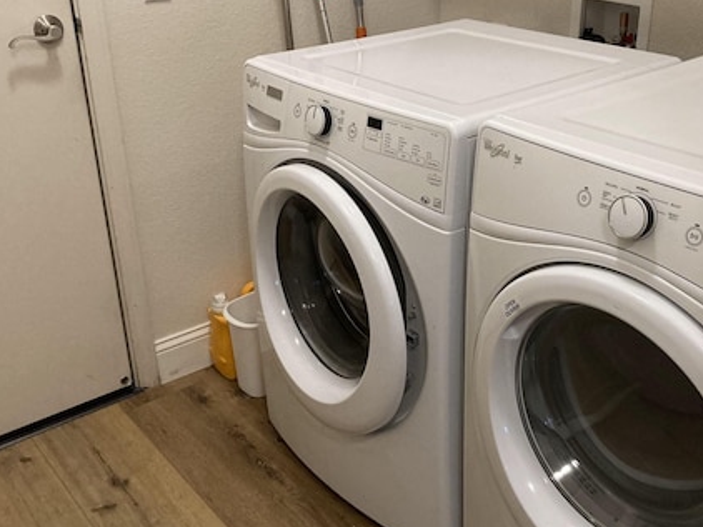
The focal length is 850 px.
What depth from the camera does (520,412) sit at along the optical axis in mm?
1317

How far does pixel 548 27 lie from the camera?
2.13 m

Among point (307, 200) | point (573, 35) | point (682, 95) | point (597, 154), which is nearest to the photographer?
point (597, 154)

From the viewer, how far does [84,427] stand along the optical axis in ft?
6.97

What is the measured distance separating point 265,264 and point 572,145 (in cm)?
83

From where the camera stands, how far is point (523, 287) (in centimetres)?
118

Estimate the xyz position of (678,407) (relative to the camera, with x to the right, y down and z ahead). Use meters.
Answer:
(0.47, 0.21, 1.19)

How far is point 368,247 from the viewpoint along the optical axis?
142 cm

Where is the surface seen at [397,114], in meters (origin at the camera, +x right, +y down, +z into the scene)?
(0.07, -0.24, 1.37)

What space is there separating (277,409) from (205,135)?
2.27ft

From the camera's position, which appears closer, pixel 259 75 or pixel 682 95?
pixel 682 95

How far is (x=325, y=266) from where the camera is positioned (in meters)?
1.78

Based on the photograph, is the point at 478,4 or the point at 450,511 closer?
the point at 450,511

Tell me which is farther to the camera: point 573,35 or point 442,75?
point 573,35

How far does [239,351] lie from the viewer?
2.17 m

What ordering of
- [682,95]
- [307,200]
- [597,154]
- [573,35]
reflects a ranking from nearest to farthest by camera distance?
[597,154], [682,95], [307,200], [573,35]

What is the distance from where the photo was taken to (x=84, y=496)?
75.0 inches

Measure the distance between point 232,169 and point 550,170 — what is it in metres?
1.20

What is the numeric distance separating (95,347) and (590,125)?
4.60ft

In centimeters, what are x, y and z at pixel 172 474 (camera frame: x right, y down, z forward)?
(-40, 47, 195)

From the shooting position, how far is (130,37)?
193cm

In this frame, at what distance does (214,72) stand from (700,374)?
1451 mm

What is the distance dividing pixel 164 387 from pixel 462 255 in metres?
1.17
